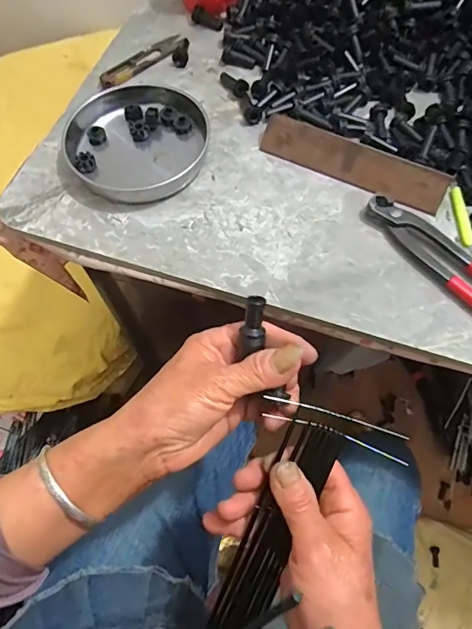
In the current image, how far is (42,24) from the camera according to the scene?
4.795 ft

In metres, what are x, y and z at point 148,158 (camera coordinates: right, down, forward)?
(-0.090, -0.161, 0.463)

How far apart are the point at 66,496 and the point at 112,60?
0.497 metres

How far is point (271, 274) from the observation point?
0.400 metres

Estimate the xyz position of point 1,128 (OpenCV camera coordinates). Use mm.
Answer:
(-472, -374, 906)

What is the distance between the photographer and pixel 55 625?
15.87 inches

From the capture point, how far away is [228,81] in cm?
51.1

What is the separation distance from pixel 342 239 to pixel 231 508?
0.252 m

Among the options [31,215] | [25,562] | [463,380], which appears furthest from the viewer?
[463,380]

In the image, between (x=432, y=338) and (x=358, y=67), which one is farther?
(x=358, y=67)

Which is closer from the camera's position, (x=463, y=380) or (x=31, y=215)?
(x=31, y=215)

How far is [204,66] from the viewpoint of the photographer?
0.530 meters

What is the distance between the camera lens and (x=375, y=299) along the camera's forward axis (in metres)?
0.387

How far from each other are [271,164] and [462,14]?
0.290m

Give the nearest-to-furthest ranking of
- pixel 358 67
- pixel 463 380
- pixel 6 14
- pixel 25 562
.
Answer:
pixel 25 562, pixel 358 67, pixel 463 380, pixel 6 14

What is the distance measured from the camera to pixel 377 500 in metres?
0.514

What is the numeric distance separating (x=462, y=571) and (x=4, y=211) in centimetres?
109.8

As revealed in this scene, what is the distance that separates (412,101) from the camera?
1.569ft

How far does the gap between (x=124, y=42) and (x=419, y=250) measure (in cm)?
44.0

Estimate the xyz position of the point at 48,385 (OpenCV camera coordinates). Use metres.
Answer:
(-0.365, 0.139, 0.878)

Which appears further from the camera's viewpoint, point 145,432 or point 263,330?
point 263,330

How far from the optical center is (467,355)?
14.42 inches

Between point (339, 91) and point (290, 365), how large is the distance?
0.352 meters
